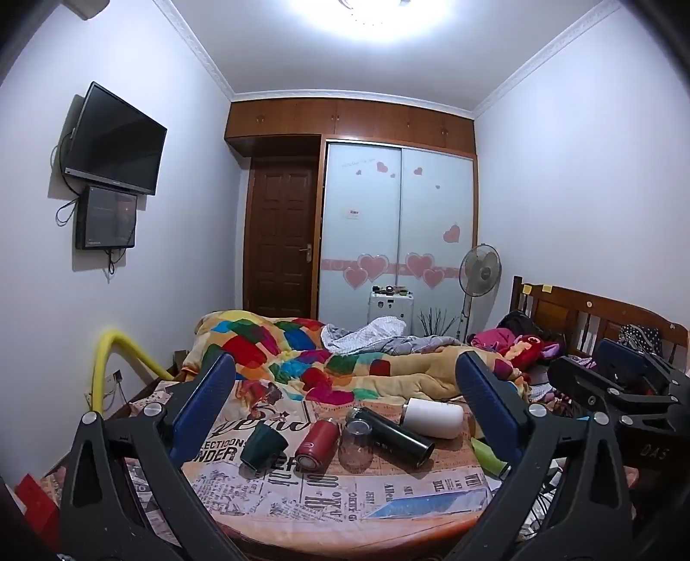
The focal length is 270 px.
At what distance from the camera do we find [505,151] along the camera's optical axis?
1.73 meters

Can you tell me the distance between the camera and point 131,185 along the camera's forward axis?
98.8 centimetres

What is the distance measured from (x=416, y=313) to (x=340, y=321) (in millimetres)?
723

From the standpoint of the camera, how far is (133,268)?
1.17 m

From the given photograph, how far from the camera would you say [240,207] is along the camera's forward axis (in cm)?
288.6

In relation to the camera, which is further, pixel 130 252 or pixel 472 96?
pixel 472 96

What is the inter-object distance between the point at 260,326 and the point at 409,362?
0.66m

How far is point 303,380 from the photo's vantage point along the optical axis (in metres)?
0.94

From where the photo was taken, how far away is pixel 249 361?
88.4 centimetres

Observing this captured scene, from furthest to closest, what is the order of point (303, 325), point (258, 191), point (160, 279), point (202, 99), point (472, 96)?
point (258, 191) > point (472, 96) > point (202, 99) > point (160, 279) > point (303, 325)

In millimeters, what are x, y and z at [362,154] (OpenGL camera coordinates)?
(163, 1157, -2293)

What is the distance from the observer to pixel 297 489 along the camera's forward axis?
35.9 centimetres

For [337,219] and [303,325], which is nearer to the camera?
[303,325]

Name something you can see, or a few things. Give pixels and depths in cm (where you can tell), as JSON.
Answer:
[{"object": "dark television", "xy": [114, 140]}, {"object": "dark green cup", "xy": [263, 445], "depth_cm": 40.8}, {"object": "white bottle", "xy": [434, 417], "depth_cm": 49.2}, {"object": "red bottle", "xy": [317, 445], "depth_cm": 42.4}, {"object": "long black flask", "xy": [395, 436], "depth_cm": 45.3}, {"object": "clear glass", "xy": [356, 445]}]

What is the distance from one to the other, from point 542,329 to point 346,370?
124.4 cm

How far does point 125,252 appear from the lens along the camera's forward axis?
3.574 ft

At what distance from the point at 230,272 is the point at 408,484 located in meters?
2.87

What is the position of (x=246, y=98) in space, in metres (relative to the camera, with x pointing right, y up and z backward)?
(-1.018, 1.845, -2.117)
